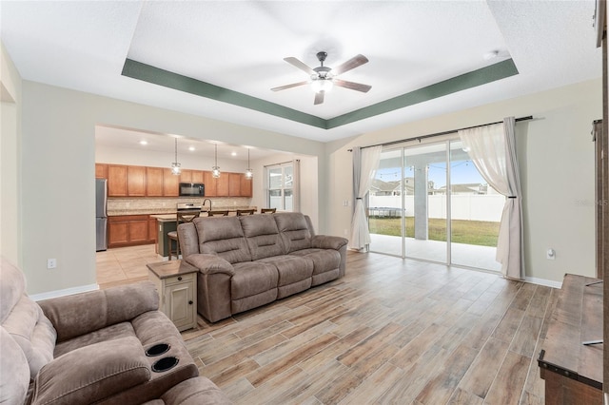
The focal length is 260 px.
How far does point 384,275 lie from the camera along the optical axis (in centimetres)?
419

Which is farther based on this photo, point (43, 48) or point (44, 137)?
point (44, 137)

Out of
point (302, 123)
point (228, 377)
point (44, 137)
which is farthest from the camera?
point (302, 123)

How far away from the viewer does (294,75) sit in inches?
143

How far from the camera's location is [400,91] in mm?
4215

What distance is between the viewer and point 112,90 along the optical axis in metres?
3.46

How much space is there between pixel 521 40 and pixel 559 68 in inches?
43.2

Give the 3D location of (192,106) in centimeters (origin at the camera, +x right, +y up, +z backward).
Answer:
(-176, 152, -403)

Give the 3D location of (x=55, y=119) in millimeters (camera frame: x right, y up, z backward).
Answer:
(-3209, 1074, -3303)

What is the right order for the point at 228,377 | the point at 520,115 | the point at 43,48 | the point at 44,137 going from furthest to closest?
the point at 520,115 → the point at 44,137 → the point at 43,48 → the point at 228,377

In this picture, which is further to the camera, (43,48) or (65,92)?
(65,92)

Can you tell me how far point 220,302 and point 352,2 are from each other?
3.14 meters

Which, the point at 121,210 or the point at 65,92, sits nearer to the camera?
the point at 65,92

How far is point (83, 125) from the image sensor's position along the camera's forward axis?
11.4 ft

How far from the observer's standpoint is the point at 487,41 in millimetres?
2820

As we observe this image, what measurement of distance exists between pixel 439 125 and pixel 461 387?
13.9 ft

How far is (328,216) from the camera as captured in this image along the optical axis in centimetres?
673

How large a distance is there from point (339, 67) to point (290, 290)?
2677mm

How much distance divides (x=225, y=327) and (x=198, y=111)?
3404 millimetres

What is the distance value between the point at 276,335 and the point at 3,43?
3.76 metres

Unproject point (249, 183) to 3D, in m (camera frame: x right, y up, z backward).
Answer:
(-2.07, 0.70, -9.70)

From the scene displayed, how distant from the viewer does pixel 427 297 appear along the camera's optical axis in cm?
329

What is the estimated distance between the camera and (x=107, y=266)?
16.1 feet
